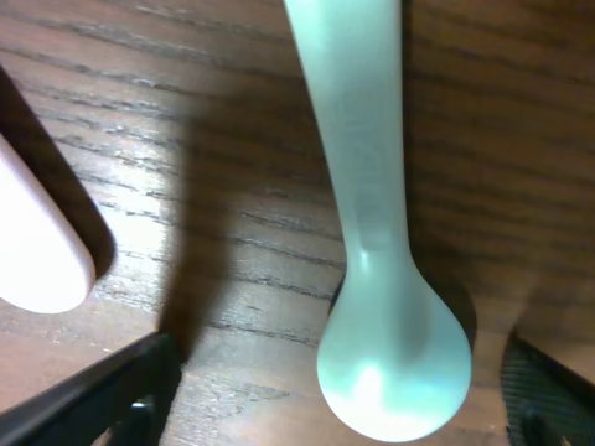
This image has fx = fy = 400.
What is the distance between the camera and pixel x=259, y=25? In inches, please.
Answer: Approx. 2.6 in
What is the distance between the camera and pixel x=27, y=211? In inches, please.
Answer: Approx. 3.1 in
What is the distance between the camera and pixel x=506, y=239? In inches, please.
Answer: Approx. 3.1 in
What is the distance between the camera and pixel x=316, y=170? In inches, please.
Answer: Approx. 3.0 in
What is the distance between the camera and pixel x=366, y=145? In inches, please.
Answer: Approx. 2.7 in
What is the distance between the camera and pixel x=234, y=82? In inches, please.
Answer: Approx. 2.8 in
